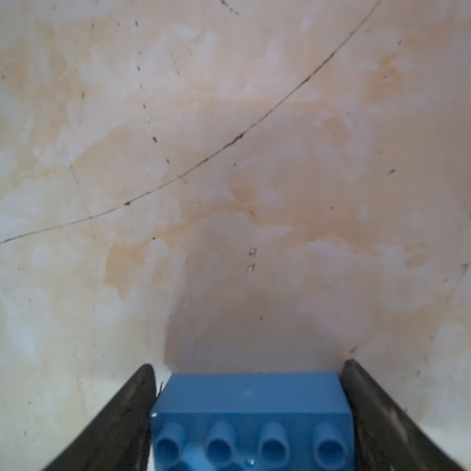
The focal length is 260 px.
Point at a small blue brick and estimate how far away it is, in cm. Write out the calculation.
Position in the image: (229, 422)
Edges: (151, 421), (352, 421)
Size in pixels = 352 - 151 = 201 px
True size ≈ 6.1 cm
Depth = focal length * true size / size in pixels = 260 * 6.1 / 201 = 7.9 cm
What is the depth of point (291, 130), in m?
0.095
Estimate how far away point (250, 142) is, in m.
0.096
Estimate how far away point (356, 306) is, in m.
0.096
